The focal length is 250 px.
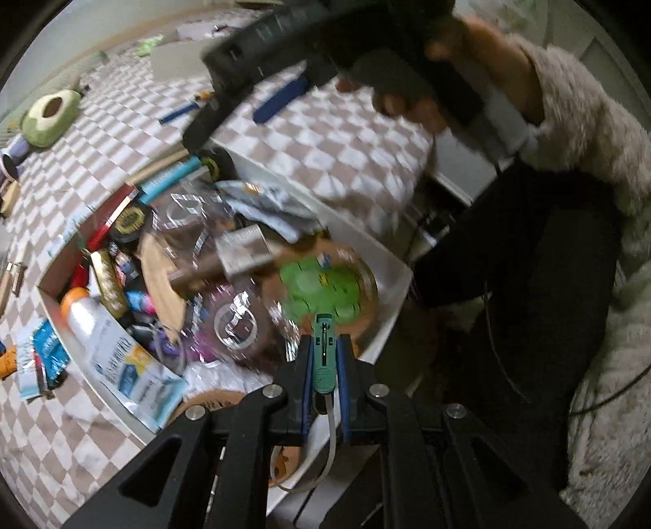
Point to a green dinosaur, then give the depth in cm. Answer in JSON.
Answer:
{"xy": [325, 284], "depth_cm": 20.8}

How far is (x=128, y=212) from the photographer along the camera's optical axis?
17.9cm

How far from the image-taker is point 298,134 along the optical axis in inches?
13.30

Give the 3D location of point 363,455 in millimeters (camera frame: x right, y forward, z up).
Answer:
(74, 371, -325)

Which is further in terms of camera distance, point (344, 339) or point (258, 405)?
point (344, 339)

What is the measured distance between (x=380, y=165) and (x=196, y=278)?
303 millimetres

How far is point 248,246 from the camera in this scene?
188mm

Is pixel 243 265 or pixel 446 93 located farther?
pixel 243 265

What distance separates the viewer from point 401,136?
0.385m

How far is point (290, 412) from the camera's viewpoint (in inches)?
2.87

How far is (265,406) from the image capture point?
0.071 meters

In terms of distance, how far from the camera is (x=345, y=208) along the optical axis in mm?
296

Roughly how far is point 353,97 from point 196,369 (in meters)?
0.546

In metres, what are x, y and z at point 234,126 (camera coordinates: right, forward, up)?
(-0.140, 0.325, 0.241)

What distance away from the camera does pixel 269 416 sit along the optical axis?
0.071 m

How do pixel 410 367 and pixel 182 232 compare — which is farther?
pixel 410 367

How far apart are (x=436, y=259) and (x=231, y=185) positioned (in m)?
0.268

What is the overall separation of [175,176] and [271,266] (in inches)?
5.91
